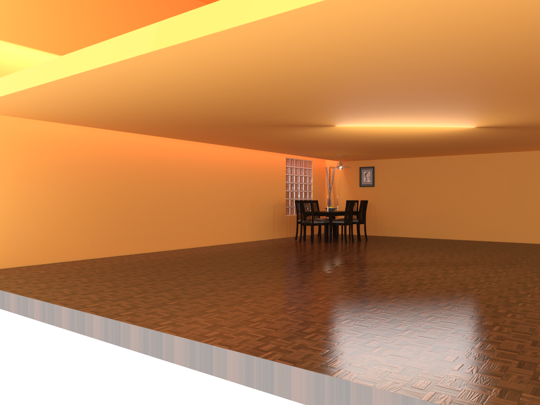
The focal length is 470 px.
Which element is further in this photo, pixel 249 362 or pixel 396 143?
pixel 396 143

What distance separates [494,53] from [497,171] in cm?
681

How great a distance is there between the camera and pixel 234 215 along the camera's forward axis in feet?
28.5

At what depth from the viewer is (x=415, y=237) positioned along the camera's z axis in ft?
32.8

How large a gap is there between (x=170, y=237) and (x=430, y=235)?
18.0 feet

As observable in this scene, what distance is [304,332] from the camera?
9.27 ft

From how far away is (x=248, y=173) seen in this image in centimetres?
900

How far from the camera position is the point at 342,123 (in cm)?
558

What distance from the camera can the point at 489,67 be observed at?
10.5 ft

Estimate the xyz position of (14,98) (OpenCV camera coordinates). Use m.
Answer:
(-2.31, -0.94, 4.22)

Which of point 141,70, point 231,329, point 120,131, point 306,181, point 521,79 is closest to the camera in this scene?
point 231,329

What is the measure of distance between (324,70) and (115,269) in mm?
3440

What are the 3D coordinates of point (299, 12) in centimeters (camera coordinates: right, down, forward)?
(15, -93, 228)

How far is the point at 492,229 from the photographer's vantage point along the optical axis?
9090mm

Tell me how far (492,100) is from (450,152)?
4.76 metres

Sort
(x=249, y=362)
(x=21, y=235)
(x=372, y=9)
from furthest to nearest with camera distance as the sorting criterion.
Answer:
(x=21, y=235) > (x=249, y=362) > (x=372, y=9)

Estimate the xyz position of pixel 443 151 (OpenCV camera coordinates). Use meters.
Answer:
(3.25, -0.95, 8.77)

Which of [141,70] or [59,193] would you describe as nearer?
[141,70]

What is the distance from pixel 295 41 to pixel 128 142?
15.4 feet

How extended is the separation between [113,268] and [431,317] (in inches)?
146

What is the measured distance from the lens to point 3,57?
5450mm

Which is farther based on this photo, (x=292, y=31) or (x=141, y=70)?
(x=141, y=70)

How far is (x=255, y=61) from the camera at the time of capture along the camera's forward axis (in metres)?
3.09
